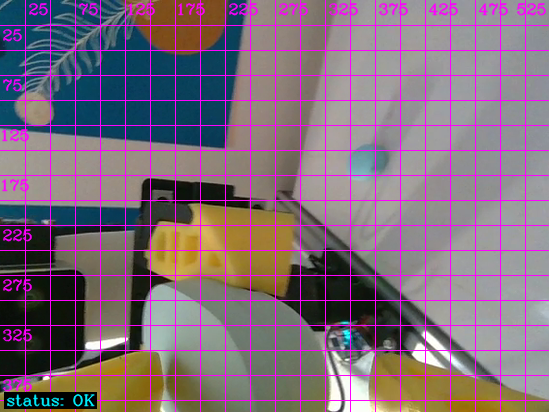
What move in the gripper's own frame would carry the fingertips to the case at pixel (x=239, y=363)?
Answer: 0.2 inches left, 0.6 inches up and 0.5 inches back
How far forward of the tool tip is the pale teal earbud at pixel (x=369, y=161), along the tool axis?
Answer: Approximately 16.2 inches
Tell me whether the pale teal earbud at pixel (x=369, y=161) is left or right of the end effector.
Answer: Right
